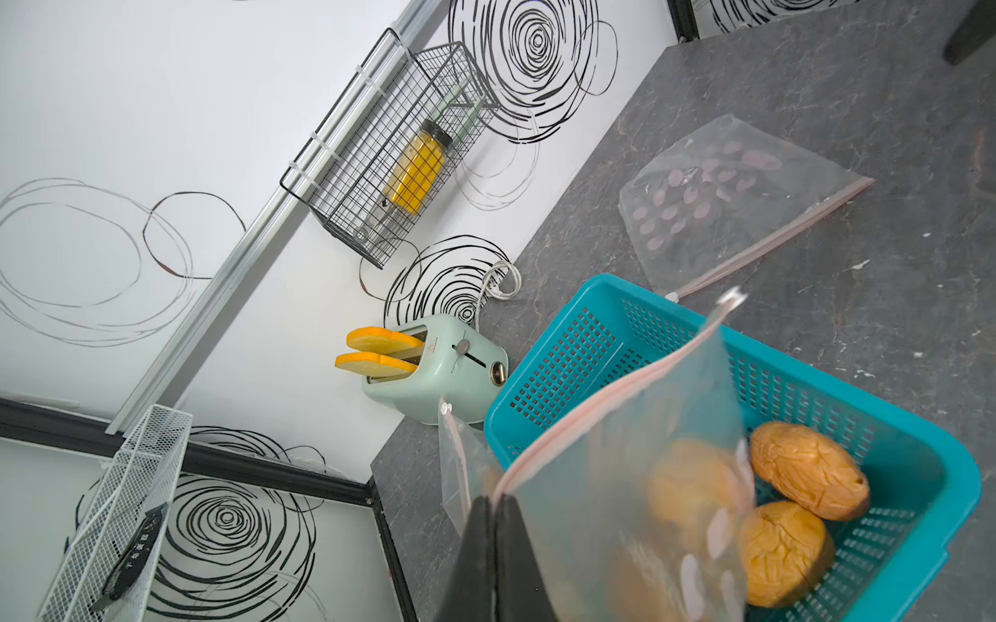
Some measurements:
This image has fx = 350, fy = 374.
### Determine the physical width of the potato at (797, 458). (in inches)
2.3

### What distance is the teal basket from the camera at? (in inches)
19.6

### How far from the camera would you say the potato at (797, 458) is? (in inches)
11.6

